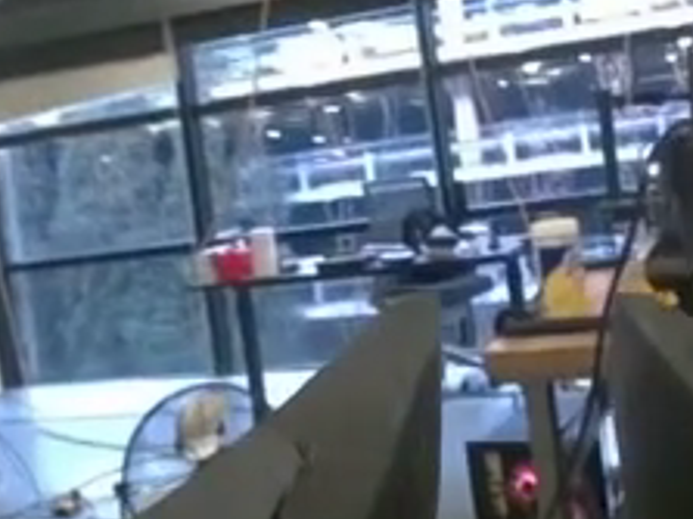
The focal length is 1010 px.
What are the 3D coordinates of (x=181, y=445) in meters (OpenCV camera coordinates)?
(-0.549, 0.627, 3.581)

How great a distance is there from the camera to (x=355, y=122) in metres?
4.724

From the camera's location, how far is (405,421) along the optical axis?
7.6 centimetres

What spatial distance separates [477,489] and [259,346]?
237.2 cm

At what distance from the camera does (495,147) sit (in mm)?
4498

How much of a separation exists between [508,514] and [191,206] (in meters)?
2.895

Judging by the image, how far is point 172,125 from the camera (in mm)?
5061

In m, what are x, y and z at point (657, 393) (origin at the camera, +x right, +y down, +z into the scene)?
(0.027, 0.012, 0.088)

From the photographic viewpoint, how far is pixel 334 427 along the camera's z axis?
74 millimetres

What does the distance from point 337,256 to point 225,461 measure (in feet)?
15.432

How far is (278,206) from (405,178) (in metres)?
0.654

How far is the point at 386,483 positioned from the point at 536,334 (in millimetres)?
2111

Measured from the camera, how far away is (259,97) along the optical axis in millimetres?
4889

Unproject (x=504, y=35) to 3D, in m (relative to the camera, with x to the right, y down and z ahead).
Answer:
(0.718, -1.009, 4.433)

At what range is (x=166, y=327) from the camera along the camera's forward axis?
5144 millimetres

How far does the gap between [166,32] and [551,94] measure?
1.958 m

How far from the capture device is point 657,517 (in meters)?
0.089

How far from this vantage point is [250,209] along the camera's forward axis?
16.234 ft
